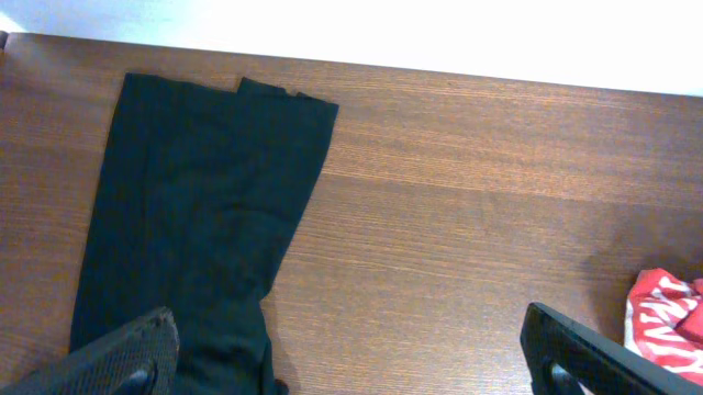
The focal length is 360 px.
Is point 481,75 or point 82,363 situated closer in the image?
point 82,363

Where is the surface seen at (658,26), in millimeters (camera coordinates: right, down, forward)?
(296, -165, 342)

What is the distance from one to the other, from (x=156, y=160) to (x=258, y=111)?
132mm

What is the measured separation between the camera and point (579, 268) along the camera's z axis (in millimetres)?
405

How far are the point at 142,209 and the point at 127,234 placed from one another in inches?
1.24

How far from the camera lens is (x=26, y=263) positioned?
1.294ft

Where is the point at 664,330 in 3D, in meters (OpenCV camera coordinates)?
(0.310, 0.133, 0.352)

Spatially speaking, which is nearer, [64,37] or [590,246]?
[590,246]

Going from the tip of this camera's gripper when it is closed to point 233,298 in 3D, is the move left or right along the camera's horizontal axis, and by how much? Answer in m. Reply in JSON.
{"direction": "left", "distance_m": 0.128}

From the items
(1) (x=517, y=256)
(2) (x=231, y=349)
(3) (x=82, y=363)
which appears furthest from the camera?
(1) (x=517, y=256)

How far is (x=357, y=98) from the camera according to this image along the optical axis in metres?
0.443

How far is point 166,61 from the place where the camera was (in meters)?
0.450

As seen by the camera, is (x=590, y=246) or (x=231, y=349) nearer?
(x=231, y=349)

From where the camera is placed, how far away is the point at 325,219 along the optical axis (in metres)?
0.411

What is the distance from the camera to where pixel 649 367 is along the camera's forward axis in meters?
0.062

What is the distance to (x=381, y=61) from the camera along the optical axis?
44.5 cm

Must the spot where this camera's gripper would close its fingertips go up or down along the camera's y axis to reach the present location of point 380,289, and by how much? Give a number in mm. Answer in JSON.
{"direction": "down", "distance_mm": 68}

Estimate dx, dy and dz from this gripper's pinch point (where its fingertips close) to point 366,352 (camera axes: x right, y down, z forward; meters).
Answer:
(0.016, 0.133, 0.287)

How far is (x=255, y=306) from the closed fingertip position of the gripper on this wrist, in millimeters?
318

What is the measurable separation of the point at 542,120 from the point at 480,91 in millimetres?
83

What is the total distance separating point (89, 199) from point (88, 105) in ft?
0.393

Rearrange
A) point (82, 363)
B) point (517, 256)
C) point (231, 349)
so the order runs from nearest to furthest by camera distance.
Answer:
point (82, 363) → point (231, 349) → point (517, 256)

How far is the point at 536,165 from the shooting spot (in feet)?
1.405

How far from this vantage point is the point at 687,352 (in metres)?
0.344

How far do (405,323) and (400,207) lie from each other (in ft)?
0.420

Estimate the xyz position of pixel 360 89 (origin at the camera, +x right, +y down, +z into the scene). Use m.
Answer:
(0.010, -0.135, 0.445)

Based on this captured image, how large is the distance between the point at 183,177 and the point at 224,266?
115mm
